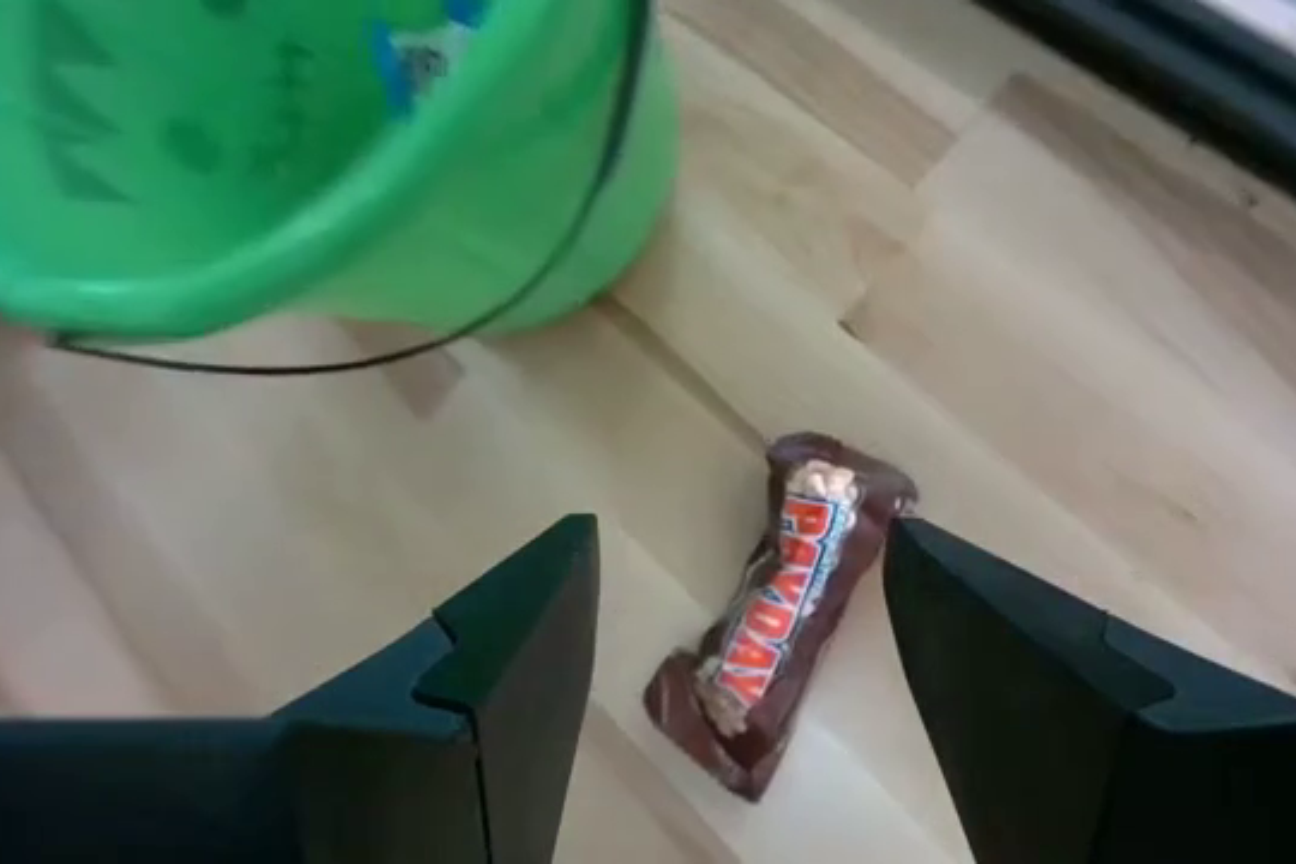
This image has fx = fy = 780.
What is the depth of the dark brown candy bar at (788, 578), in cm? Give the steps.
Physical size ≈ 9.4 cm
Edges: (694, 759), (855, 450)
Size in pixels = sqrt((855 - 694)^2 + (759 - 450)^2) = 348 px
Distance = focal length * physical size / size in pixels = 780 * 9.4 / 348 = 21.1 cm
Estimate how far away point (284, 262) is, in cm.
11.7
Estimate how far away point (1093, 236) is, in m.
0.210
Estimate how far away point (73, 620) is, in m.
0.299
